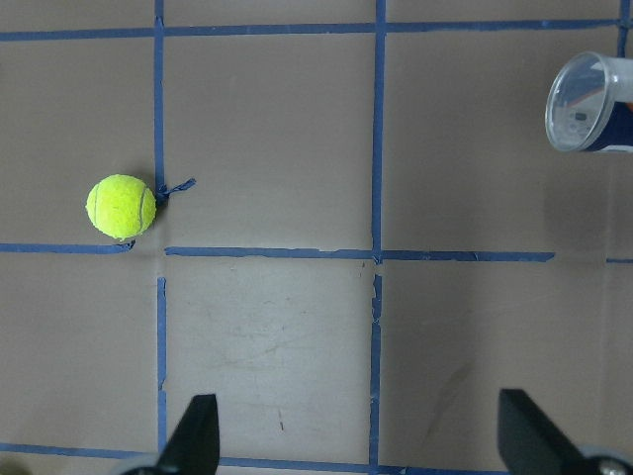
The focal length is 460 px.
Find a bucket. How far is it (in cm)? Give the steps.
Location: (589, 108)
Endpoints: (588, 51), (588, 150)
Apparent span = 150 − 51 = 99 px
True span ≈ 7.7 cm
Depth = focal length × true span / apparent span = 460 × 7.7 / 99 = 35.8 cm
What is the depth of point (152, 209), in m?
0.48
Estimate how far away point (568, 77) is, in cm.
38.2
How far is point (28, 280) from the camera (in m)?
0.53
